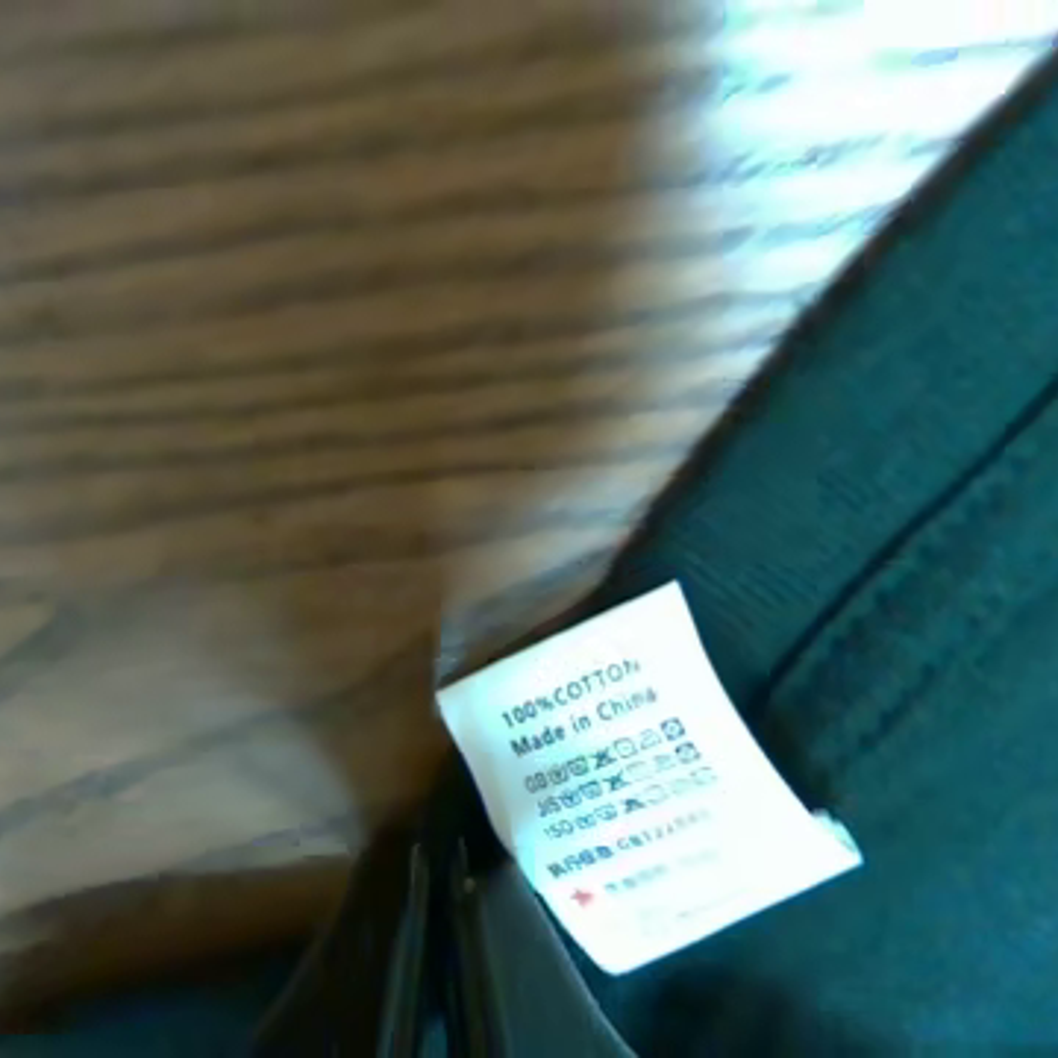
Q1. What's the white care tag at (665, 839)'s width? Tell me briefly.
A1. The true width of the white care tag at (665, 839) is 2.4 cm.

